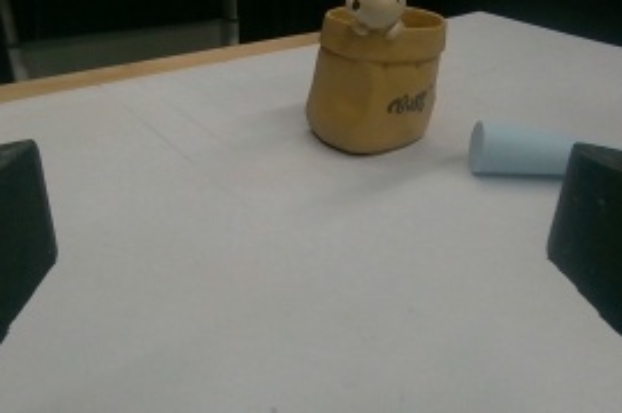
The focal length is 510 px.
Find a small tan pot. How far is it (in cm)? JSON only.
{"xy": [372, 87], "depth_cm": 29.3}
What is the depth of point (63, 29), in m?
1.608
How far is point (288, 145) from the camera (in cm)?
32.9
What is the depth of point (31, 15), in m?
1.534
